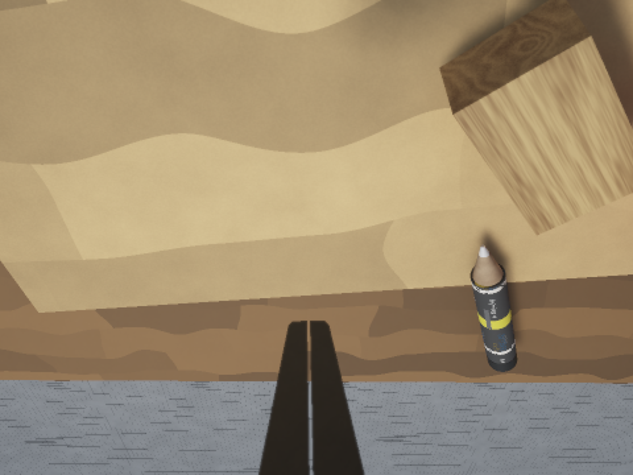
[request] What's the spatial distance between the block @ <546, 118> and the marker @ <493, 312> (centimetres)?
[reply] 11.3 centimetres
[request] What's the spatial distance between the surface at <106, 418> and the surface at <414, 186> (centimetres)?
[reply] 192.4 centimetres
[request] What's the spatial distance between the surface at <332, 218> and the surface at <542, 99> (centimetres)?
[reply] 9.8 centimetres
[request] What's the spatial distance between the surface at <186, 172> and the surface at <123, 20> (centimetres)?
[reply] 6.0 centimetres
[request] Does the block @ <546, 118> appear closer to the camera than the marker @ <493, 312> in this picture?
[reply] yes
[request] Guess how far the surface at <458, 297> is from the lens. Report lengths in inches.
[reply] 10.9 inches
